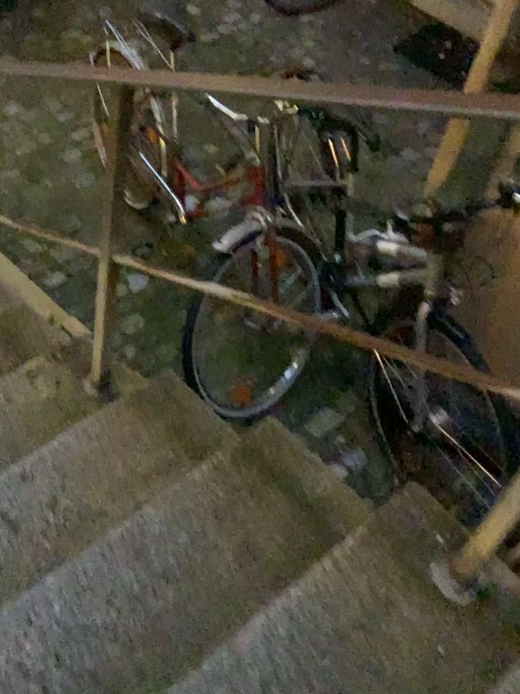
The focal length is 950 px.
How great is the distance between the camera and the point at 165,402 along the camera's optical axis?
2176 mm

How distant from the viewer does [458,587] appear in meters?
1.58

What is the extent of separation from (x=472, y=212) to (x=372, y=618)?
1.36 meters

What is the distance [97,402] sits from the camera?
88.4 inches

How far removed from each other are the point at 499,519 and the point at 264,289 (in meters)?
1.82

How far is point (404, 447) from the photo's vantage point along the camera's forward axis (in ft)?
9.64

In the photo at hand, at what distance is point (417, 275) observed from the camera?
10.2 feet

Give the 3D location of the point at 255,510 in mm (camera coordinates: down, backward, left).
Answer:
(302, -1786, 9)

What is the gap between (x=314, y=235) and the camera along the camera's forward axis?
3.36 metres

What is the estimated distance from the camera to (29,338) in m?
2.60

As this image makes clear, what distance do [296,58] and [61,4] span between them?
1198mm

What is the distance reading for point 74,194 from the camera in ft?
12.7

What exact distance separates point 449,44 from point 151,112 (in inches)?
76.0

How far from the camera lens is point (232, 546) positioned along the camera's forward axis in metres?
1.73

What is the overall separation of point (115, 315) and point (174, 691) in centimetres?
192

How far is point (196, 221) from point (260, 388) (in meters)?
0.85

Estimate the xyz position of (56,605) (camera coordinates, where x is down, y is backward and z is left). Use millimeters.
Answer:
(432, -1616, 341)

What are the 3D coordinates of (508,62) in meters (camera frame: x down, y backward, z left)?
(-0.76, -2.53, -0.67)
